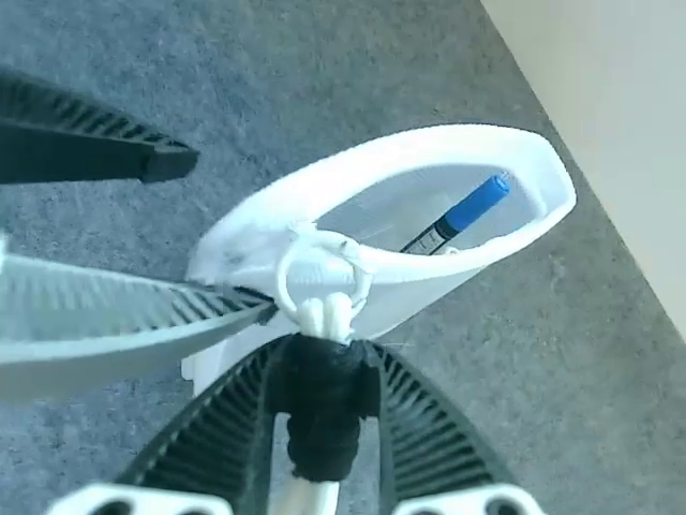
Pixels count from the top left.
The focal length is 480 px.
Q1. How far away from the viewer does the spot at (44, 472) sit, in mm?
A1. 259 millimetres

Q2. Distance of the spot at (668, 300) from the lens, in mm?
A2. 462 millimetres

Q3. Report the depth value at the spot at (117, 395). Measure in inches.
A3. 11.1 inches

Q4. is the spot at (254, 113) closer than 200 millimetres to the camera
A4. no

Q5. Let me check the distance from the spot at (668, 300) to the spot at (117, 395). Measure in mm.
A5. 474 millimetres

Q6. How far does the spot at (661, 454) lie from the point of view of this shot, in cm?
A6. 41.4 centimetres

